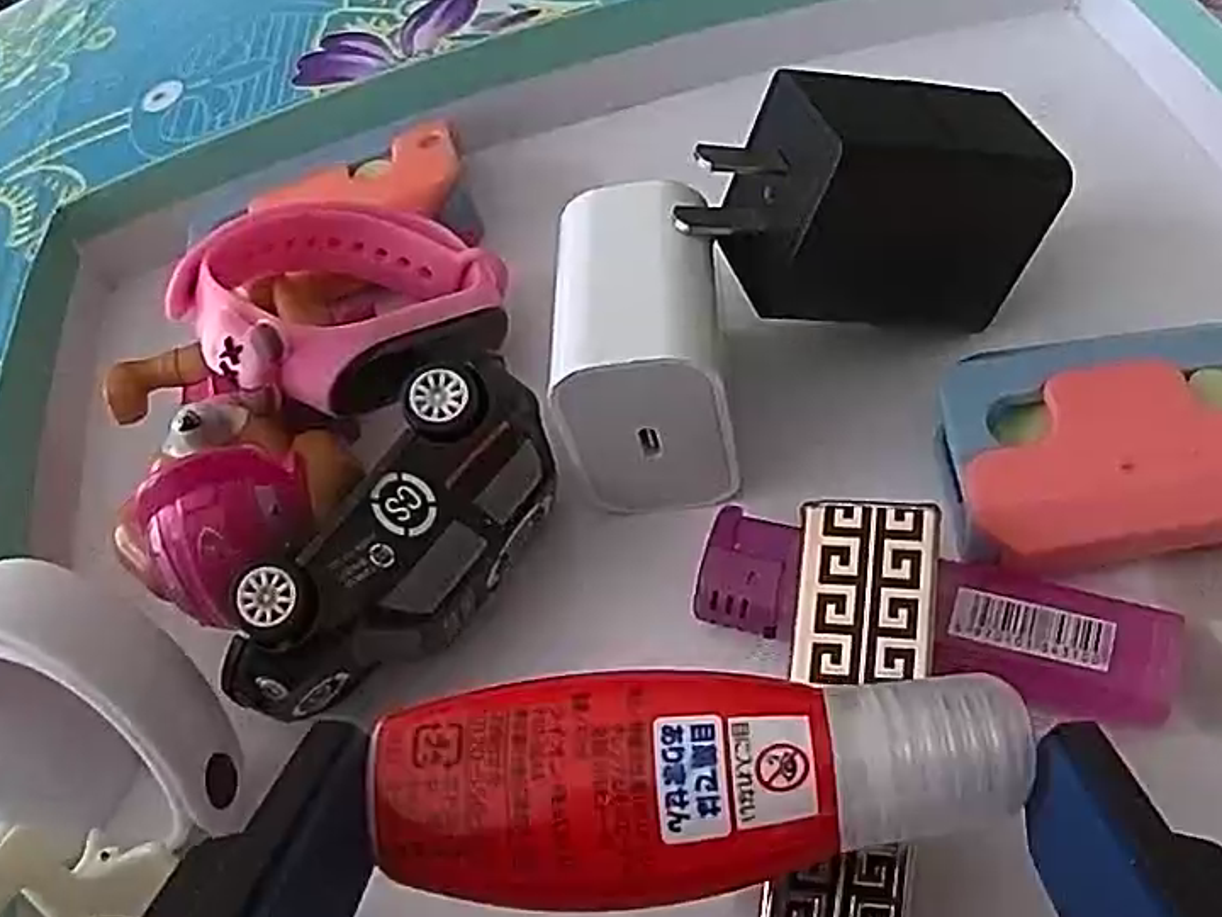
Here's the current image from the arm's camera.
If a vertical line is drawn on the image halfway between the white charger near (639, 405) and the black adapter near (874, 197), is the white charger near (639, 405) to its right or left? Left.
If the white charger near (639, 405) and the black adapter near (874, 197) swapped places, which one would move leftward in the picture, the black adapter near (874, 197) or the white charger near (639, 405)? The black adapter.
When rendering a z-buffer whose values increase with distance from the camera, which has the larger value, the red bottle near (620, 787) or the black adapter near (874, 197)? The black adapter.
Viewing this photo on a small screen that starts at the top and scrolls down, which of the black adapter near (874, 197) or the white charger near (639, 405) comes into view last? The white charger.
